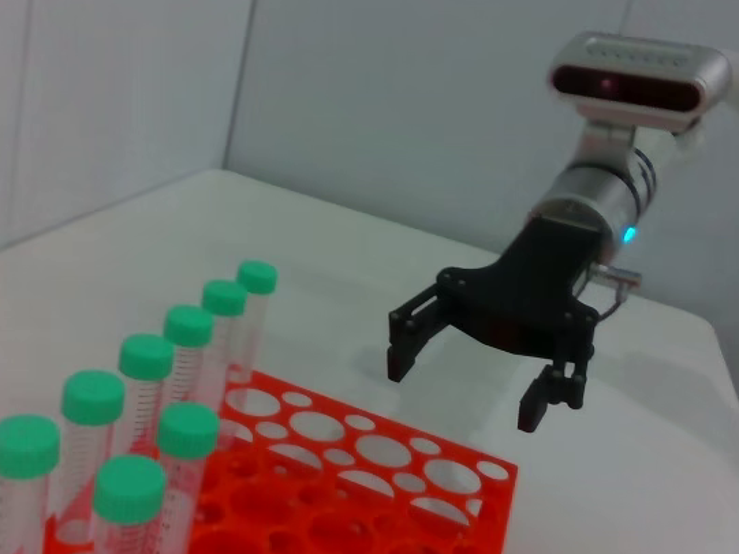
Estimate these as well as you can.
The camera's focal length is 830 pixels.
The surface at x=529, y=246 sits 46.9 centimeters from the camera.
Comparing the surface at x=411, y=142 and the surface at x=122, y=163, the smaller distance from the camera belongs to the surface at x=122, y=163.
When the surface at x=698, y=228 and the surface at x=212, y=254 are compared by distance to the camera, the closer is the surface at x=212, y=254.
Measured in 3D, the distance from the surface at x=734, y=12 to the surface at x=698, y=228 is 21.3 centimeters.
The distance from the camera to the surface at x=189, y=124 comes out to 83.5 centimeters.
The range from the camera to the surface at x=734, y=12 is 80.1 centimeters.
